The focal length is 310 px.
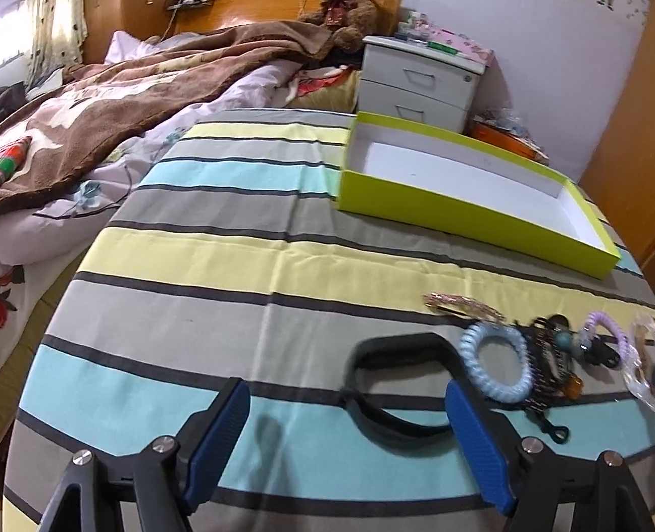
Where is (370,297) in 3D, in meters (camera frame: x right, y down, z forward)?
(0.025, 0.018, 0.176)

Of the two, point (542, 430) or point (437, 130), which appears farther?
point (437, 130)

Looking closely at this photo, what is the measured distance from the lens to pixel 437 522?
93 mm

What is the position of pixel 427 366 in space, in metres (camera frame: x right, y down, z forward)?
(0.052, 0.051, 0.148)

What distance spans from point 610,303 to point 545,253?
91mm

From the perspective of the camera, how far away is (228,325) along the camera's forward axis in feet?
0.507

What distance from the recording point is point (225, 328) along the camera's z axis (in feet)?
0.503

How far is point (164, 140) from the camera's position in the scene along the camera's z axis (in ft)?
1.459

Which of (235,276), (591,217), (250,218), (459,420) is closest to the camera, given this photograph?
(459,420)

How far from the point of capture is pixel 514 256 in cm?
22.0

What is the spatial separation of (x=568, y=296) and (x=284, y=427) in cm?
23.4

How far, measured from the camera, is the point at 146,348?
0.139 metres

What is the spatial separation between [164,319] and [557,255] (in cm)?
30.1

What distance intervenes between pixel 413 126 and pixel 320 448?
1.038 ft

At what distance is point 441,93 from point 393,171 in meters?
0.808

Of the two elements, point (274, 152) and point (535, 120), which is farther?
point (535, 120)

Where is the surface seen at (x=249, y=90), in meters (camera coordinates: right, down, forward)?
(-0.176, -0.392, 0.597)

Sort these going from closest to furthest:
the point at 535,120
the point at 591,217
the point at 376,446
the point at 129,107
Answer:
the point at 376,446
the point at 591,217
the point at 129,107
the point at 535,120

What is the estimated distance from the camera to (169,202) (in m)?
0.223

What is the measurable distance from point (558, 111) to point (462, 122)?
62.8 cm

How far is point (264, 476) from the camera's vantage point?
0.345 feet

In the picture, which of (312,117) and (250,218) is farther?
(312,117)

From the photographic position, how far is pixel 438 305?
17.5 cm
